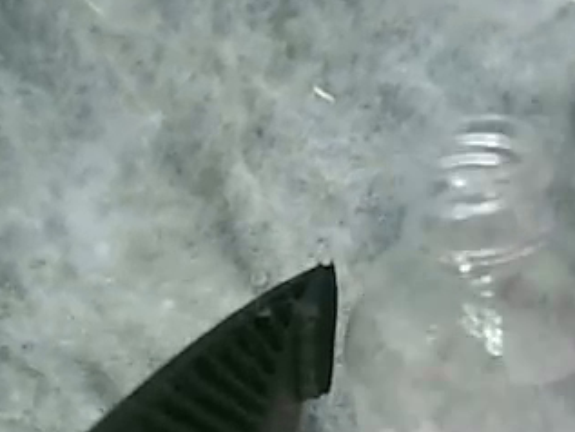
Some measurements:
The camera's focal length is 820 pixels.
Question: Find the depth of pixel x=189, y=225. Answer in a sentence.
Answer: Pixel x=189, y=225 appears at a camera distance of 13.8 cm.

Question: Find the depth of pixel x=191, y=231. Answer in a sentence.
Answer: Pixel x=191, y=231 appears at a camera distance of 13.8 cm.

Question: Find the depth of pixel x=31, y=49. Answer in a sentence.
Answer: Pixel x=31, y=49 appears at a camera distance of 12.8 cm.

